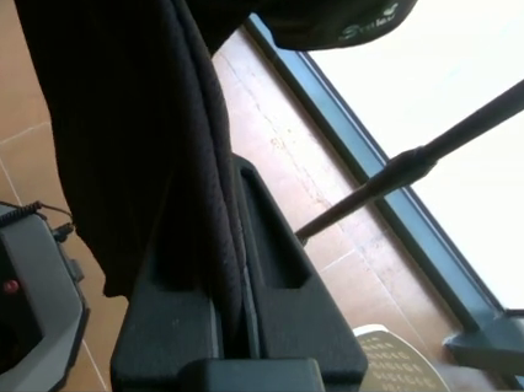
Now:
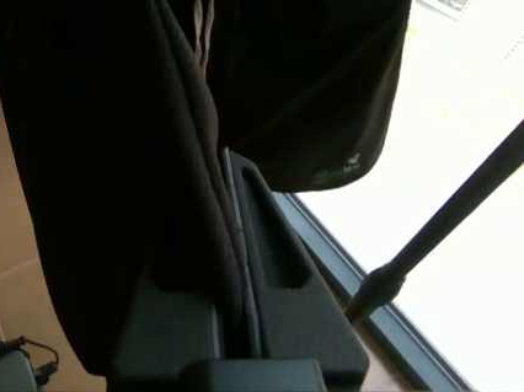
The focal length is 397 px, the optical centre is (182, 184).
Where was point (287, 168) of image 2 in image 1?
[314, 27]
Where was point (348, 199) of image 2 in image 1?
[366, 59]
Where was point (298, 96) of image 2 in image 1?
out of view
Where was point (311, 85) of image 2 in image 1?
out of view
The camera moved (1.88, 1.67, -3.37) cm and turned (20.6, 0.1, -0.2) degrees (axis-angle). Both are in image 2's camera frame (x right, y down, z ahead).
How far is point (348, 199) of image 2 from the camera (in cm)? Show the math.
Same point in image 1: (366, 59)
Lens distortion: small
With the camera's turn undone = (366, 59) rotated by (-20.6, -0.1, 0.2) degrees = (357, 206)
Parallax in x = 357 − 348 = 9 px, too small to triangulate
Depth ≈ 133.8 cm
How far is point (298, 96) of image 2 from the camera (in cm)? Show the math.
Same point in image 1: out of view, so can't triangulate
Depth ≈ 51.9 cm
